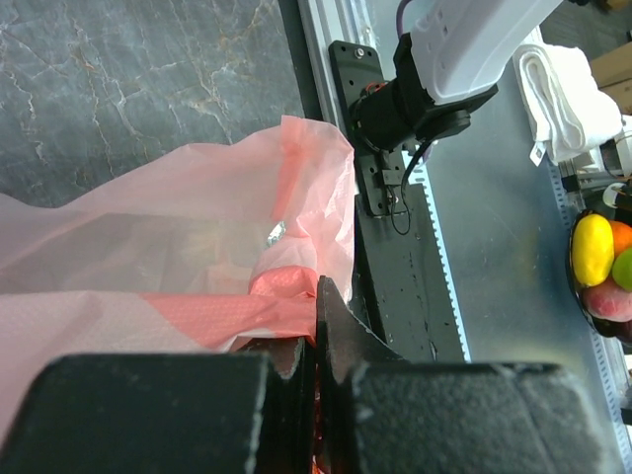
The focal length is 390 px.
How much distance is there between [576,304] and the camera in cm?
65.5

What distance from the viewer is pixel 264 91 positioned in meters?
0.371

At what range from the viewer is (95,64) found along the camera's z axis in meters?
0.287

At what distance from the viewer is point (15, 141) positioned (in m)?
0.251

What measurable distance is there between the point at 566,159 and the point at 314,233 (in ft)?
2.277

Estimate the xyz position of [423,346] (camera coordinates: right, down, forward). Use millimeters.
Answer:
(112, 119, 428)

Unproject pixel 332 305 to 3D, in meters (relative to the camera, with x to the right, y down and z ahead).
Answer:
(0.003, 0.020, 0.114)

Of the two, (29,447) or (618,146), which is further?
(618,146)

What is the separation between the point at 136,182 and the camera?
0.295m

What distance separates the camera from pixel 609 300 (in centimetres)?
59.1

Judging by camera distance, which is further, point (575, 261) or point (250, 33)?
point (575, 261)

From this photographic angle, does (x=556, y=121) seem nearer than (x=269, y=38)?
No

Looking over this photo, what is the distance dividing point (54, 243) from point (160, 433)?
291mm

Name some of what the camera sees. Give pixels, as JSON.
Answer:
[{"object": "pink film", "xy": [197, 227]}]

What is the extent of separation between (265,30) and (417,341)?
1.186ft

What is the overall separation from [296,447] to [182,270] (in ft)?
0.879

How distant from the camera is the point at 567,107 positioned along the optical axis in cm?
63.3

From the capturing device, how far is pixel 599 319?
62.5 cm
